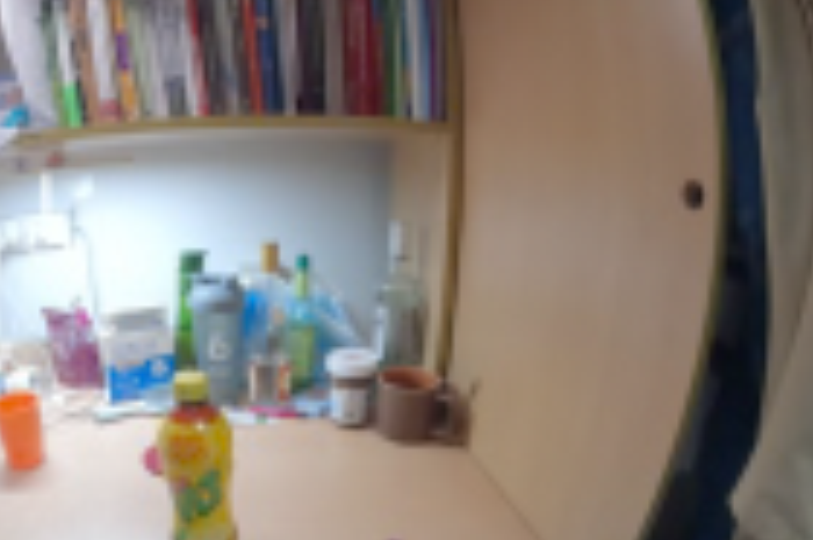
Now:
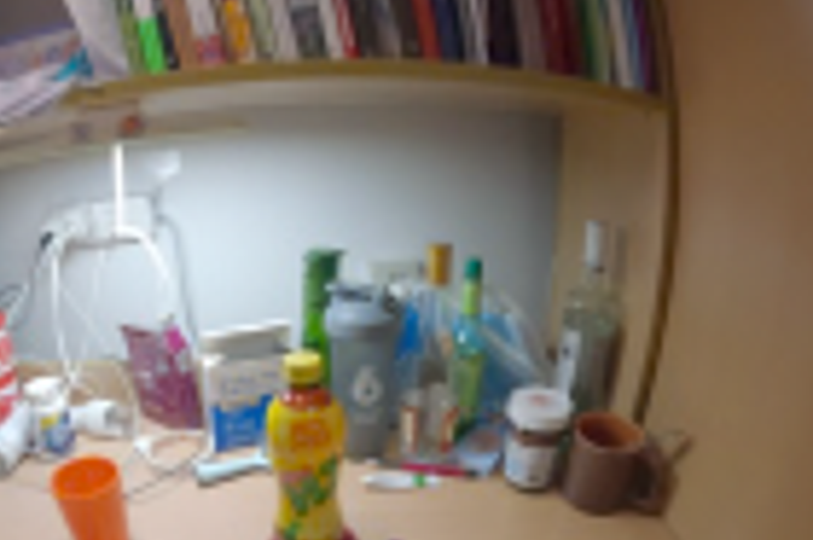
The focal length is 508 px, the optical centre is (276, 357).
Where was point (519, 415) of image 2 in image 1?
[335, 366]
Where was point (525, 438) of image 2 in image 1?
[339, 383]
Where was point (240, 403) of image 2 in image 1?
[130, 364]
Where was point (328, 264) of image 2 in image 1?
[195, 261]
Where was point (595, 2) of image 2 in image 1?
[399, 53]
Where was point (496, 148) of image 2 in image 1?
[343, 171]
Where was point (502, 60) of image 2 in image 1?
[310, 111]
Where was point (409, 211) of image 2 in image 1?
[270, 224]
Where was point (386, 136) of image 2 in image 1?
[252, 165]
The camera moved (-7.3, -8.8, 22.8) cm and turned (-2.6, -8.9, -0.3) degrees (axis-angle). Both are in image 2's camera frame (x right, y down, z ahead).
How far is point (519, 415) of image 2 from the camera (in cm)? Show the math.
Same point in image 1: (335, 366)
Lens distortion: too large to triangulate
Depth ≈ 54.2 cm
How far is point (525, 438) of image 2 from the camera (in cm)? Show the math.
Same point in image 1: (339, 383)
Lens distortion: too large to triangulate
Depth ≈ 53.8 cm
